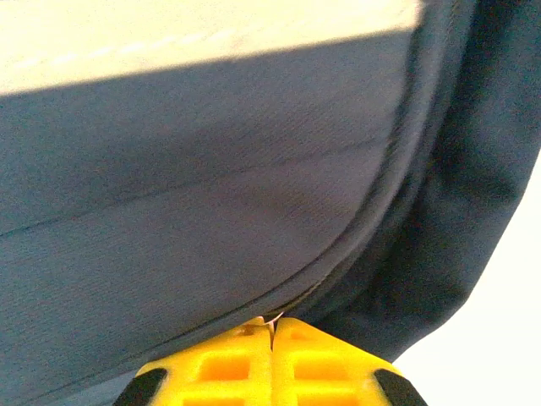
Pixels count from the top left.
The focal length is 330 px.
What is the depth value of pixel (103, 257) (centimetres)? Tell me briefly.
Depth: 6.0 cm.
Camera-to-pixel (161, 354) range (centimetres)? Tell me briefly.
Looks like 6.8 cm.
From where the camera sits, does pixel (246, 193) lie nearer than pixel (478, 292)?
yes
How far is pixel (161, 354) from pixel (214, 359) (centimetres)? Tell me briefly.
About 1.1 cm apart.
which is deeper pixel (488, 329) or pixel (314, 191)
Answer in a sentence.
It would be pixel (488, 329).
